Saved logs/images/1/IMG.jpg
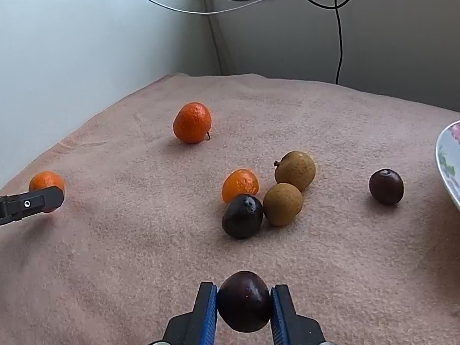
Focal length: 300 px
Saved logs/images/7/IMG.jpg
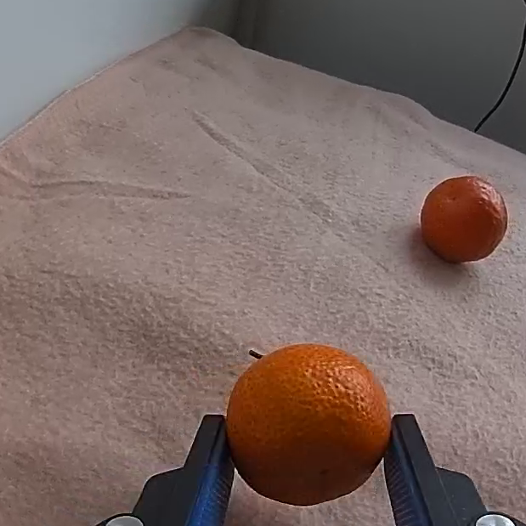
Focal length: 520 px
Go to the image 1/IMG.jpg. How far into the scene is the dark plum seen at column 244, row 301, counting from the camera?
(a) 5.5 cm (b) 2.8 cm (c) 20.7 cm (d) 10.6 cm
d
